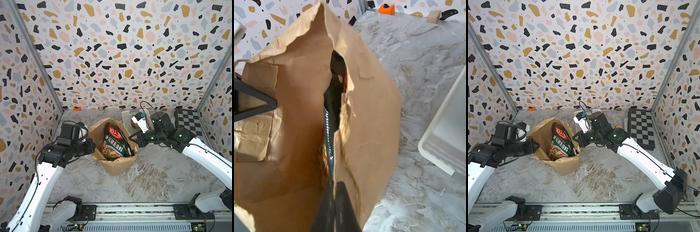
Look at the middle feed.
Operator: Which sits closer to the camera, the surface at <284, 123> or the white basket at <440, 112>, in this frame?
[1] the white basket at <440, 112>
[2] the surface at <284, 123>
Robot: 2
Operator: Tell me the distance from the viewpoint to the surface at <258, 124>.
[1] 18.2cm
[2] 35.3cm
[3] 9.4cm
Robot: 1
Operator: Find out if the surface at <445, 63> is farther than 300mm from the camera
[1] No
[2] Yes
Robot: 2
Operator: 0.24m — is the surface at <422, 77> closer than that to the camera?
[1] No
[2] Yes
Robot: 1
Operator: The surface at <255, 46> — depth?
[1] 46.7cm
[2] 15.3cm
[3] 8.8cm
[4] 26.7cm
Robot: 1
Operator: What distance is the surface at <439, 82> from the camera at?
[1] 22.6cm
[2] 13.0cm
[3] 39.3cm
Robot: 3
